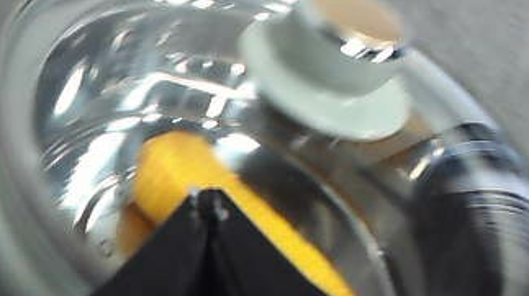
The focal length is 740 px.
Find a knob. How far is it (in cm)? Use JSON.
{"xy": [334, 56], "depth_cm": 25.9}
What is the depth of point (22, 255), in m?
0.231
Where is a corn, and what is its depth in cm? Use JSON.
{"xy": [179, 170], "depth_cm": 33.8}
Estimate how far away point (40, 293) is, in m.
0.223
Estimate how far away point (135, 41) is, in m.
0.364
